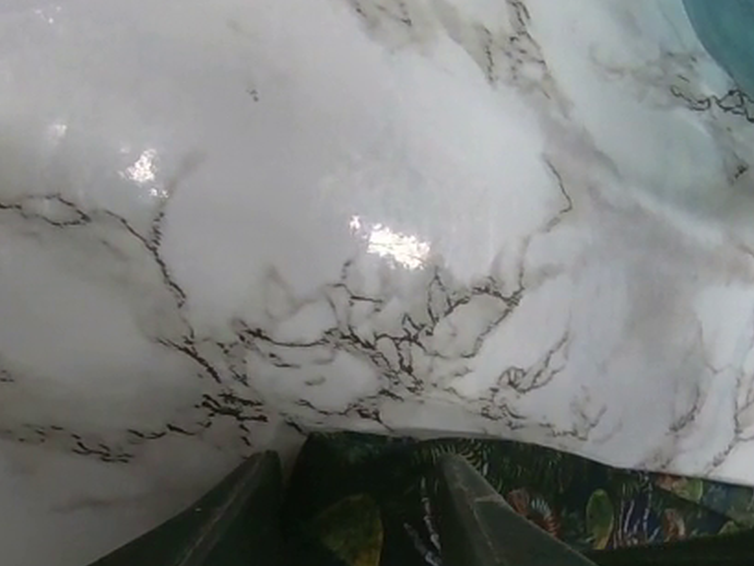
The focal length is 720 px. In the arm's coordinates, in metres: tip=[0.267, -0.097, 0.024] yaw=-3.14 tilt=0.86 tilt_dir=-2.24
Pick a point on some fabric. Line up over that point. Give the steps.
Fabric: at (362, 542)
Where the gripper would land: (328, 458)
Error right in the picture: about 0.004 m
Error up in the picture: about -0.019 m
Picture right, in the arm's axes = (cos(yaw), sin(yaw)) = (cos(-3.14), sin(-3.14)) = (-1.000, -0.002)
Picture up, in the arm's axes = (-sin(yaw), cos(yaw)) = (0.002, -1.000)
Move = error right * picture right + error up * picture up = 0.004 * (-1.000, -0.002) + (-0.019) * (0.002, -1.000) = (-0.004, 0.019) m
Target = tip + move = (0.267, -0.097) + (-0.004, 0.019) = (0.263, -0.078) m
Distance to move = sqrt((-0.004)^2 + 0.019^2) = 0.019 m
Already lined up (within 0.02 m)? 0.019 < 0.02, so yes
